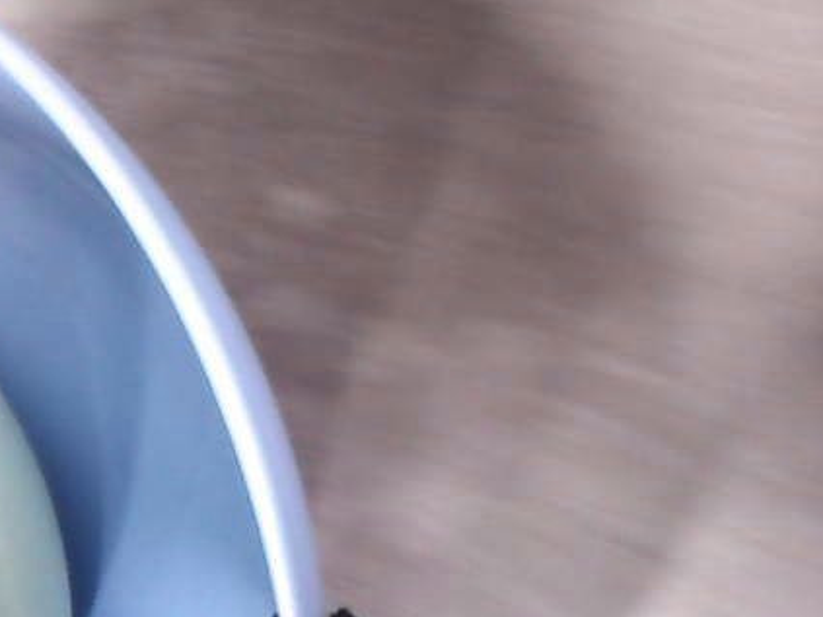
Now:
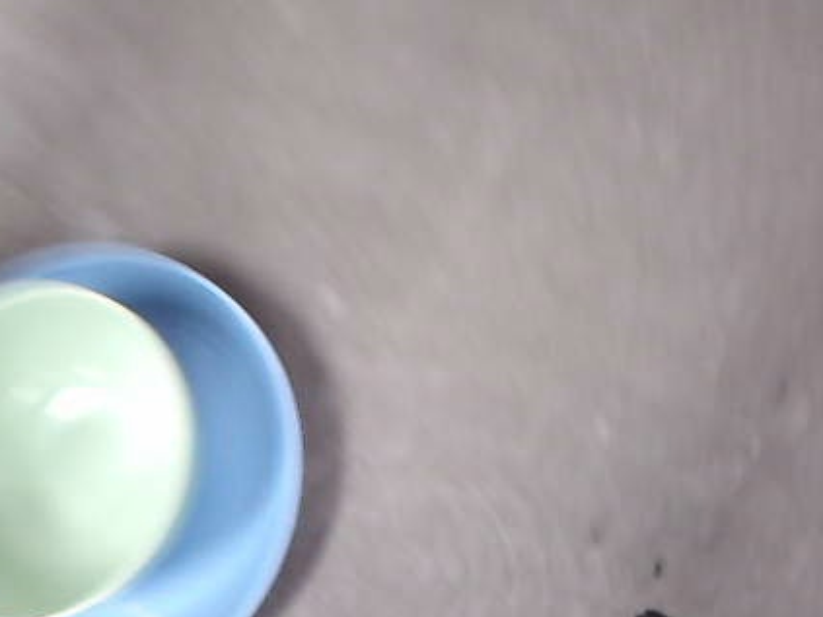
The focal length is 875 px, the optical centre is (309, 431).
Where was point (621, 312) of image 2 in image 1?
out of view
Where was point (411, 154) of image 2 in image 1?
out of view
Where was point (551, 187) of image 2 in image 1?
out of view
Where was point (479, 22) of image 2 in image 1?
out of view
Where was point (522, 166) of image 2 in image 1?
out of view
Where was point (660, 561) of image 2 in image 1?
out of view
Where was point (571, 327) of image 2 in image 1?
out of view
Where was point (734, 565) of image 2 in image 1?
out of view
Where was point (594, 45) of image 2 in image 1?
out of view
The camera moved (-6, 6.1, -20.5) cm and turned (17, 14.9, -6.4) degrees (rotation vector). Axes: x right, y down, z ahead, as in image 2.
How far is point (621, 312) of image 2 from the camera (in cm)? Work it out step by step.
In image 1: out of view, so can't triangulate
Estimated depth ≈ 35.7 cm
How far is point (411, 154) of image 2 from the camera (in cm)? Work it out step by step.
In image 1: out of view, so can't triangulate
Estimated depth ≈ 39.7 cm
